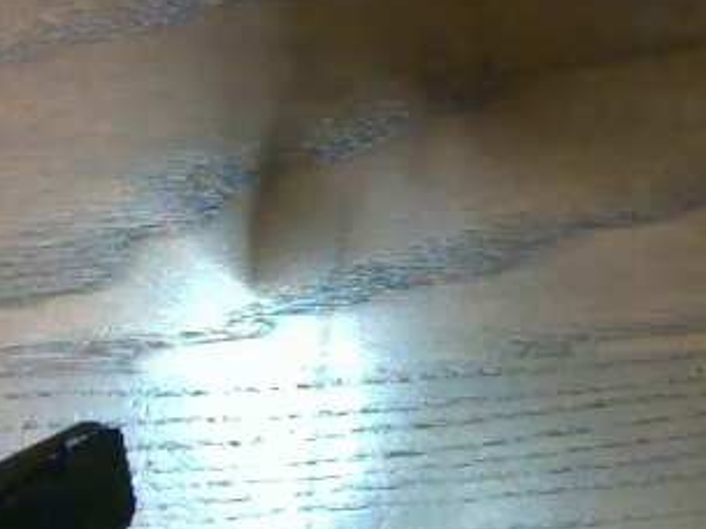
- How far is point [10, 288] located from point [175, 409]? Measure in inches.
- ~1.3 inches
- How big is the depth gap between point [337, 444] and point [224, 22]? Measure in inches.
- ~0.8 inches
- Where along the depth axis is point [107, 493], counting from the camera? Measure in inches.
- ~4.0 inches
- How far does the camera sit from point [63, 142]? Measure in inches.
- ~5.0 inches
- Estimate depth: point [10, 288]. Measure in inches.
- ~5.4 inches
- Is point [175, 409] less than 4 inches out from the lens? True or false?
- False
